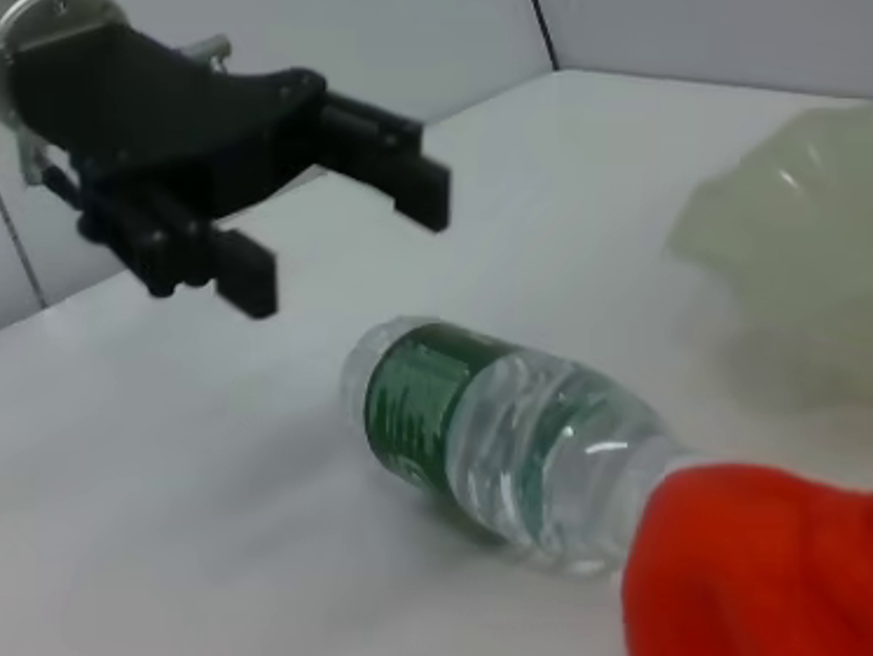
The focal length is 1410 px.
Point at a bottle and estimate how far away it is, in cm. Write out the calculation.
Pixel: (511, 441)
Endpoints: (458, 507), (554, 357)
Span in pixels = √((554 − 458)² + (507 − 357)²) = 178 px
Real span ≈ 5.8 cm
Depth = focal length × real span ÷ span in pixels = 1410 × 5.8 ÷ 178 = 45.9 cm
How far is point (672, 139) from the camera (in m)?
0.809
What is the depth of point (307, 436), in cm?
61.4
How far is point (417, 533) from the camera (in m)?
0.510
